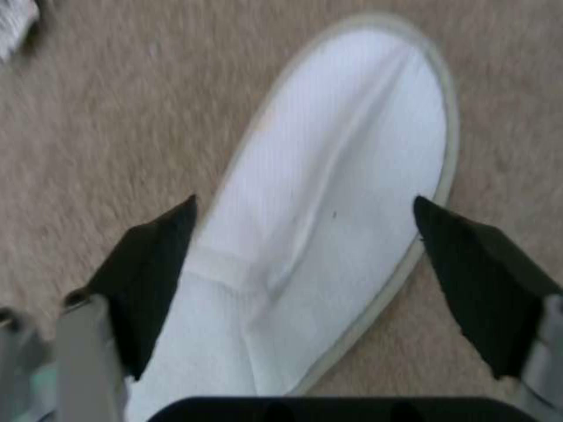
Q: Can you measure the point at (216, 202) to the point at (44, 50)? Give it in cm. Tell me briefly.
A: Approximately 19.9 cm.
Q: Can you measure the point at (78, 342) to the point at (151, 89)? Give it in cm. Tell me briefly.
A: Approximately 17.6 cm.
Q: Can you measure the point at (420, 258) to the point at (411, 189)? Give it in cm. Tell me briefly.
A: Approximately 2.8 cm.
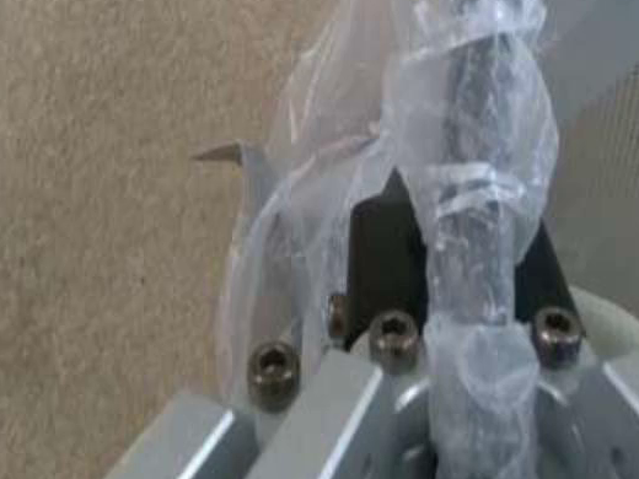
Q: Can you measure the point at (208, 57) to the point at (113, 308)? Give it in cm. Tell me briefly.
A: Approximately 13.5 cm.
Q: Can you measure the point at (214, 284) to the point at (124, 316)? Give it in cm. Tell me briefly.
A: Approximately 5.2 cm.
Q: Can you measure the point at (33, 455) to the point at (164, 134)? Give it in cm. Tell me briefly.
A: Approximately 15.4 cm.
